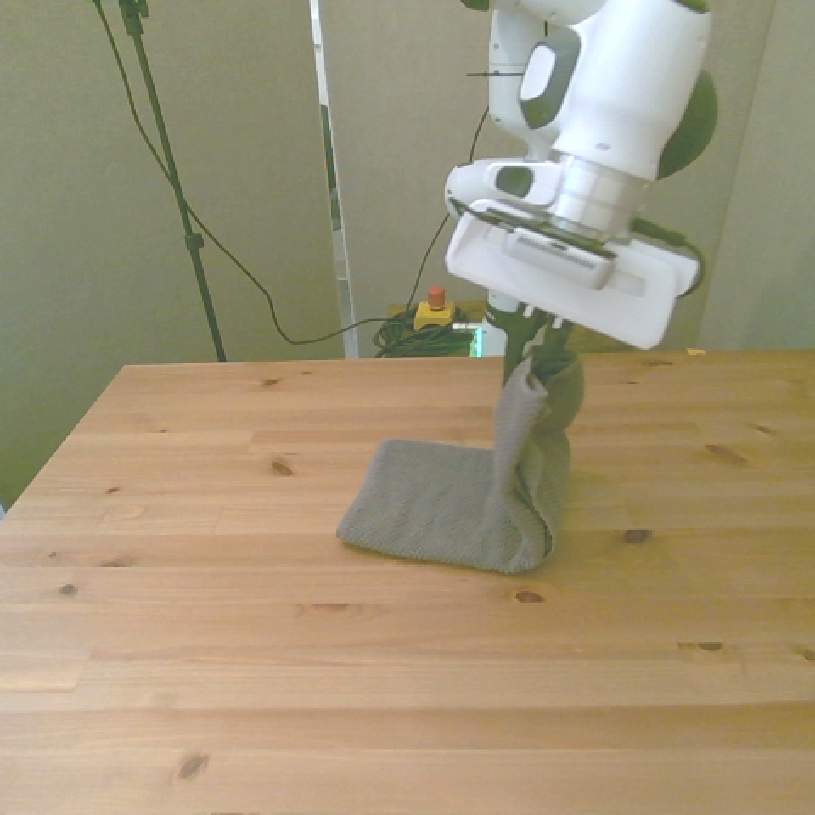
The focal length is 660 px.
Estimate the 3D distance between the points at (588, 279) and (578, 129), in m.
0.117
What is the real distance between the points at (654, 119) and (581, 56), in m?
0.082
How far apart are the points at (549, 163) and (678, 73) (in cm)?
10.8
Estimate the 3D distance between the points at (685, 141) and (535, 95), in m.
0.143
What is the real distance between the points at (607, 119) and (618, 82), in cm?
2.5
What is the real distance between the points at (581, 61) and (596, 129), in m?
0.059
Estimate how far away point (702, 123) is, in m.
0.576
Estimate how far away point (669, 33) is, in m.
0.463
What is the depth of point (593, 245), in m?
0.538
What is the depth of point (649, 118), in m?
0.485
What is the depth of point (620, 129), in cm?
49.1
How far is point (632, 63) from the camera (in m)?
0.472
